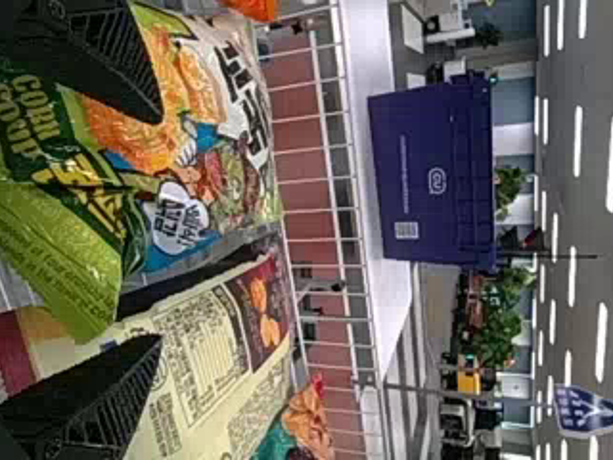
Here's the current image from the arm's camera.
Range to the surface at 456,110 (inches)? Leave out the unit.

40.9

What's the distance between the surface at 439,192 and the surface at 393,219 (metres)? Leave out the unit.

0.160

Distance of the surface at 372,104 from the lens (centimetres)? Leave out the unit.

113.4

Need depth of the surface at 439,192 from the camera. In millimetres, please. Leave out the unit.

1132

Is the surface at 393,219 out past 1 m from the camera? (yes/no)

Yes

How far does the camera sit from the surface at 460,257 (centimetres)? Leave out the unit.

115.2

